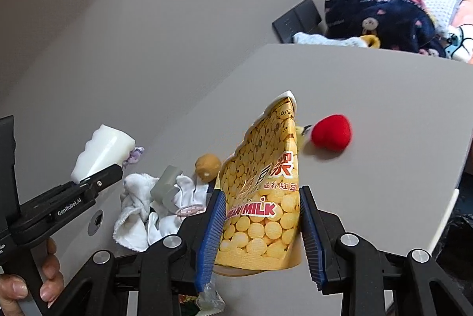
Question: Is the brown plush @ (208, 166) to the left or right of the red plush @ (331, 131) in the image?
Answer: Left

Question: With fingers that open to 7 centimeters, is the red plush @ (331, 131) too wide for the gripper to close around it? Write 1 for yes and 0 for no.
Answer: 0

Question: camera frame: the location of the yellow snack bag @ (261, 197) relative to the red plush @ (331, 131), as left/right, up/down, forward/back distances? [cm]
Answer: 7.7 centimeters left / 3.2 centimeters down / 15.3 centimeters back

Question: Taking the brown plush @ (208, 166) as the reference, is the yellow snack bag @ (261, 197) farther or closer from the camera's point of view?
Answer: Closer

